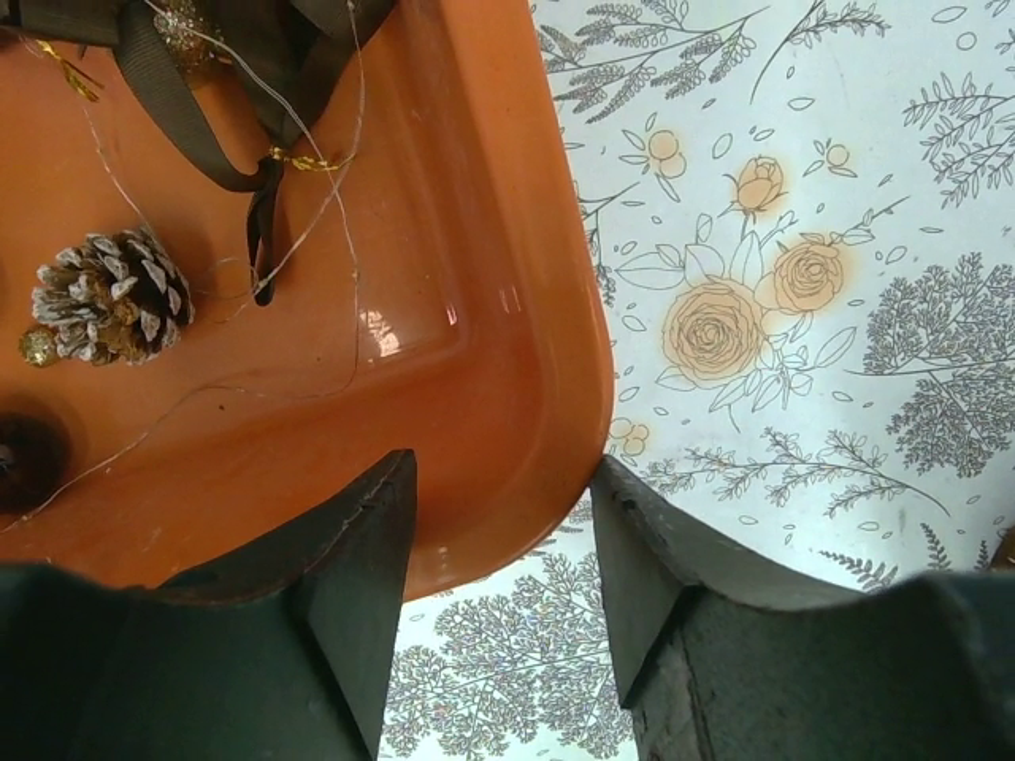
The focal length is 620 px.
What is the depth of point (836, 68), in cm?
21.6
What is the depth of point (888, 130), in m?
0.221
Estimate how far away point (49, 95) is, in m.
0.210
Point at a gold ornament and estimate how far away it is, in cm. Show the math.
Pixel: (37, 344)
Endpoints: (35, 327), (41, 366)
Size in the image = √((41 − 35)² + (366 − 327)²) = 39 px
True size ≈ 1.4 cm
Depth = focal length × true size / size in the image = 620 × 1.4 / 39 = 22.3 cm
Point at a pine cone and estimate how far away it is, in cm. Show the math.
Pixel: (114, 297)
Endpoints: (58, 337), (171, 262)
Size in the image = √((171 − 58)² + (337 − 262)²) = 136 px
True size ≈ 4.2 cm
Depth = focal length × true size / size in the image = 620 × 4.2 / 136 = 19.1 cm
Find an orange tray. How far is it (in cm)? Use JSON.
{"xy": [438, 357], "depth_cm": 23.5}
